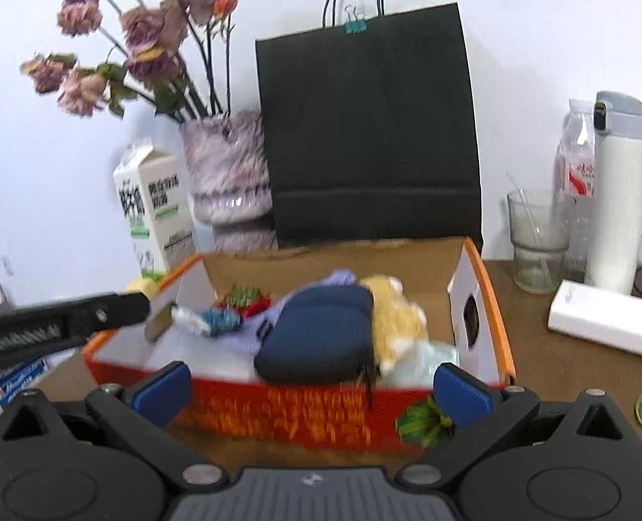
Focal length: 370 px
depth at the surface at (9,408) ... 6.0 centimetres
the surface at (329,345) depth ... 20.8 centimetres
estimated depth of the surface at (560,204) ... 34.3 centimetres
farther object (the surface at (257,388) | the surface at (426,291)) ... The surface at (426,291)
